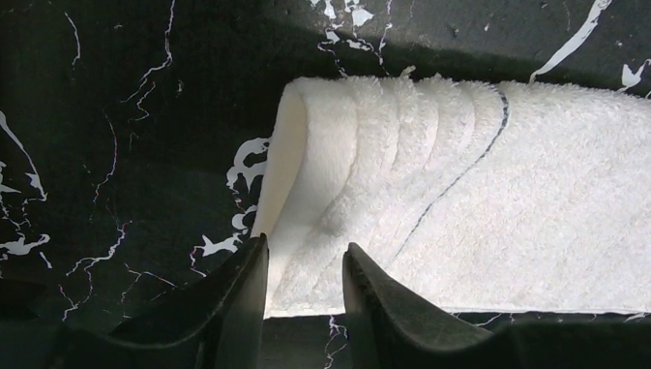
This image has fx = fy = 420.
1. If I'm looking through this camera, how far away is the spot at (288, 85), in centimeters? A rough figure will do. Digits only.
13
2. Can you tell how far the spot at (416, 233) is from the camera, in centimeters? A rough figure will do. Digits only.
19
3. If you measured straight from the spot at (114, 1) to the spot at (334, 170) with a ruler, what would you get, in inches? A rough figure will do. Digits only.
3
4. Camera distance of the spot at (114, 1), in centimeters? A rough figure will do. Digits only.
11
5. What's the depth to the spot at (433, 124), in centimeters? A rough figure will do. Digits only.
13
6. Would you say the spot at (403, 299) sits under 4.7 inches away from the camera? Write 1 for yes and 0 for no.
1
